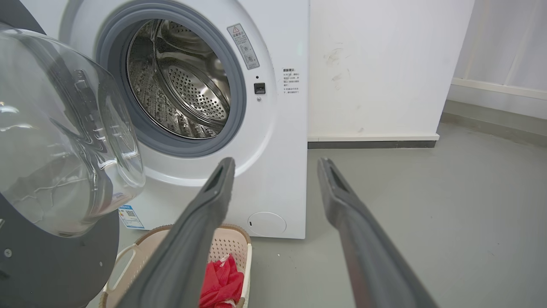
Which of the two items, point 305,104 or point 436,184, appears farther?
point 436,184

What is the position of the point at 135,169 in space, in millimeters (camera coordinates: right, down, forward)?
(-193, 25, 300)

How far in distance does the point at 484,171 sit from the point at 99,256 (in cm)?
131.4

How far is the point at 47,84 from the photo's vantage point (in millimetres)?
215

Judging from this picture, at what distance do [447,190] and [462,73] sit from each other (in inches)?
31.25

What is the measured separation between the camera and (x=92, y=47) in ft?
1.44

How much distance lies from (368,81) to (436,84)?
308 mm

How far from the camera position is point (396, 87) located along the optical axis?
3.133 ft

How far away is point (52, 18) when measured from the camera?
1.309 ft

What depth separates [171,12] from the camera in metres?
0.38

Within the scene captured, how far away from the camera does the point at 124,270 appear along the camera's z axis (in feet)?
1.59

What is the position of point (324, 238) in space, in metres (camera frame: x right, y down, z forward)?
(0.174, 0.279, 0.686)

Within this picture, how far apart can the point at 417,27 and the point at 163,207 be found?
1.16m

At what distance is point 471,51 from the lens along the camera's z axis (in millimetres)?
1087

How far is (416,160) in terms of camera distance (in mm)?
999

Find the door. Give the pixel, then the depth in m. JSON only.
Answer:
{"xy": [64, 141], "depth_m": 0.221}

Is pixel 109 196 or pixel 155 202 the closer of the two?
pixel 109 196

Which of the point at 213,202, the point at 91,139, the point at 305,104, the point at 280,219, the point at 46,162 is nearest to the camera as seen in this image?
the point at 213,202
